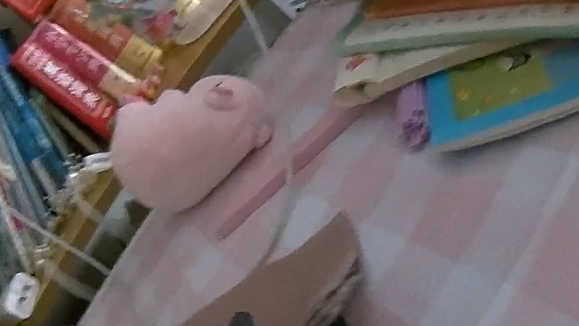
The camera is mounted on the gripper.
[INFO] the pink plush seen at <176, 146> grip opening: 71 mm
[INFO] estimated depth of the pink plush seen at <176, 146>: 269 mm
